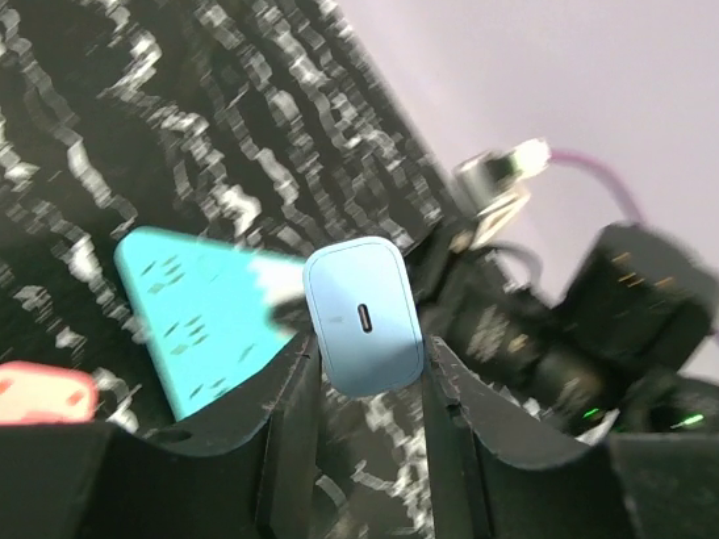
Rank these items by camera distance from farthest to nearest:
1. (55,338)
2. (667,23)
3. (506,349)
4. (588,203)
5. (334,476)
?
1. (588,203)
2. (667,23)
3. (334,476)
4. (55,338)
5. (506,349)

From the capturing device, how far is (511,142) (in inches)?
22.75

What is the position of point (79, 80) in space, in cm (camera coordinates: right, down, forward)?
(-20.5, -13.8, 38.6)

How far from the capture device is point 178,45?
0.449m

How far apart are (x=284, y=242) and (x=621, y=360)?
27.4 centimetres

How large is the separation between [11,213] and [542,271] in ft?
1.754

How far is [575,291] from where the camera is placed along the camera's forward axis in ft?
0.892

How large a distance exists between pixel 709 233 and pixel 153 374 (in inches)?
20.37

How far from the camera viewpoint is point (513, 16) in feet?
1.701

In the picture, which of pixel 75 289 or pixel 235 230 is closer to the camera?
pixel 75 289

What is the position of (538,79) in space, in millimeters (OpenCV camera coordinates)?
(186, -198, 530)

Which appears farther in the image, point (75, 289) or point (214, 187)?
point (214, 187)

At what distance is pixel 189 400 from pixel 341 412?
131 mm

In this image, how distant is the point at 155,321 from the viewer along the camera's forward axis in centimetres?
32.3

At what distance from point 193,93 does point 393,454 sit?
1.129 ft

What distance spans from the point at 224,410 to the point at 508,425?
4.7 cm

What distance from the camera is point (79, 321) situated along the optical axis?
32.6 cm

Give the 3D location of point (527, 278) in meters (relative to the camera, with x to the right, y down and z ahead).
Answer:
(0.206, 0.011, 0.618)

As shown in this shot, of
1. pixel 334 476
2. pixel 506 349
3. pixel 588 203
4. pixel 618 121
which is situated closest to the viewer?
pixel 506 349

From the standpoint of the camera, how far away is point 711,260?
501 mm

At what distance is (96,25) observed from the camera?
0.411 metres

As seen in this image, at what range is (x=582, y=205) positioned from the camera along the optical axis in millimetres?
558

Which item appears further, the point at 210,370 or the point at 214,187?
the point at 214,187
